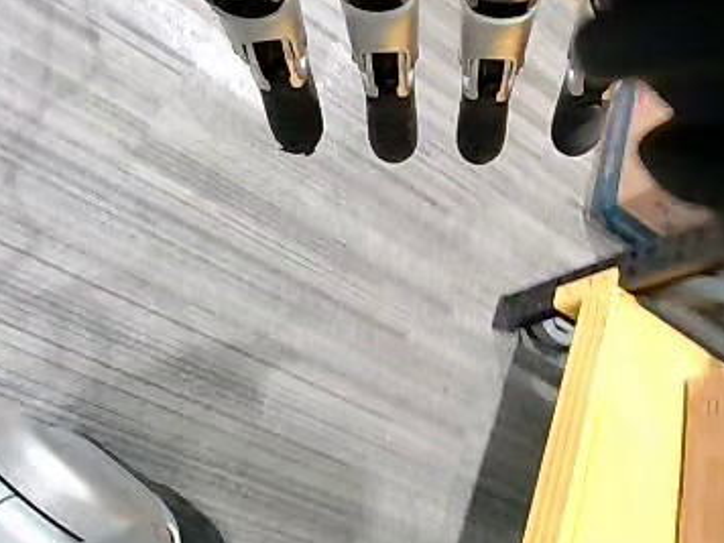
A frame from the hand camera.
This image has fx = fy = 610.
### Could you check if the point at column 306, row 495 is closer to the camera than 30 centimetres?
nope

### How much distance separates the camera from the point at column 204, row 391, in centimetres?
Depth: 60.5 centimetres.

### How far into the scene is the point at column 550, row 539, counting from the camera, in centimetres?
51.1 centimetres, roughly.

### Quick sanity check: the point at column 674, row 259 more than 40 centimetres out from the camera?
yep

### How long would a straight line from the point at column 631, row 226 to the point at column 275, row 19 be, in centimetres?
That's roughly 84.2 centimetres.

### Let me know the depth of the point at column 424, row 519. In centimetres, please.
66.2 centimetres or so.

